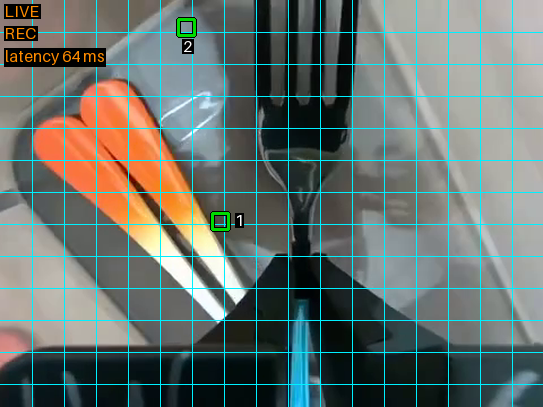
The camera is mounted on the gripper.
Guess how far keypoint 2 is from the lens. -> 4.2 inches.
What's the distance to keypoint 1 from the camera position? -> 4.9 inches.
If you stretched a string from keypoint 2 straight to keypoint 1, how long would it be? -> 2.4 inches.
